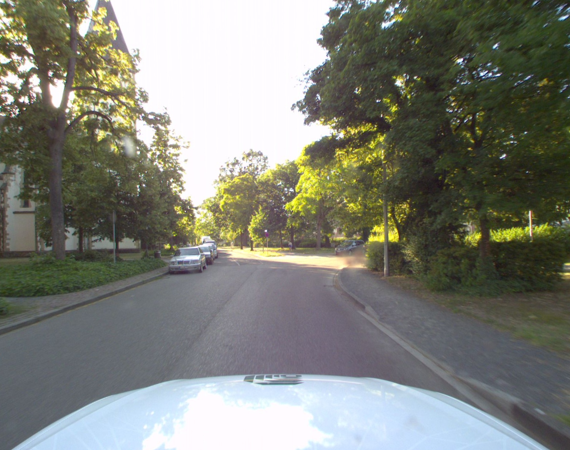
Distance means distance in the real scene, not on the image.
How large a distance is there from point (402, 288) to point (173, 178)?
33.5 metres

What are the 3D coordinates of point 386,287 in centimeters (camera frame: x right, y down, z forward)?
(308, 192, 1100)

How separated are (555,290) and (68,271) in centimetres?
1543

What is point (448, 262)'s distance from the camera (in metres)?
10.0

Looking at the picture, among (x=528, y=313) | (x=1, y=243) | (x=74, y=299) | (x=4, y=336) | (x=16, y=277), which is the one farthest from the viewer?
(x=1, y=243)

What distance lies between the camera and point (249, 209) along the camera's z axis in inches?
2343

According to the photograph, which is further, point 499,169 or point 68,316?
point 499,169

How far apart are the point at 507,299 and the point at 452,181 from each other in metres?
2.96

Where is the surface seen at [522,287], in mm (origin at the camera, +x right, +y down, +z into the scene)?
(5644, 1481, 8710)

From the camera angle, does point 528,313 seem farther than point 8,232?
No

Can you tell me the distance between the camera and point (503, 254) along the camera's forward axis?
9846 millimetres

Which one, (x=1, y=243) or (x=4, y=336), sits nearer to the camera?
(x=4, y=336)

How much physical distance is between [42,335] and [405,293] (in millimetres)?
8384

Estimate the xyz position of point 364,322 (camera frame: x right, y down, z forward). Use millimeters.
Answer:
(1567, 1907, 7037)

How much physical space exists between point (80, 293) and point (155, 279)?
5.52m

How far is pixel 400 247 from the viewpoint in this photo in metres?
13.4

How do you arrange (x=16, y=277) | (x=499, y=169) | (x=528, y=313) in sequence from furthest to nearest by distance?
(x=16, y=277), (x=499, y=169), (x=528, y=313)

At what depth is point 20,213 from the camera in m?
37.2

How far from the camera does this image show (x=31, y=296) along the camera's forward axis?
9.68 m

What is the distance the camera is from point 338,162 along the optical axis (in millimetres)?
18800

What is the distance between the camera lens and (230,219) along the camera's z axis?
66.0 m

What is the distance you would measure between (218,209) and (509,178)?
63.3 metres

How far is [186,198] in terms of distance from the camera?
42426 millimetres
